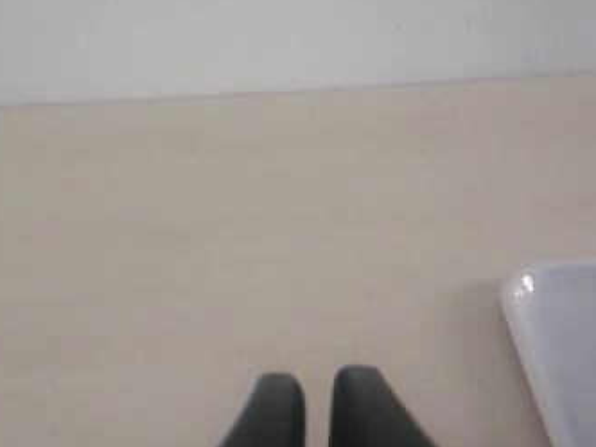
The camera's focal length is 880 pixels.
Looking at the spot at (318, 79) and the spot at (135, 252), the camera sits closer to the spot at (135, 252).
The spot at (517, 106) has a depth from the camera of 24.7 in.
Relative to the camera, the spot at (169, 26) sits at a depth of 25.2 in.
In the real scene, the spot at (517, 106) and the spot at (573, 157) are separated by 3.3 in, point to point.
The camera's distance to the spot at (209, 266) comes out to 18.8 in.
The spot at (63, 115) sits 25.8 in from the camera.
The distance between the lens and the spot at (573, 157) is 22.0 in.
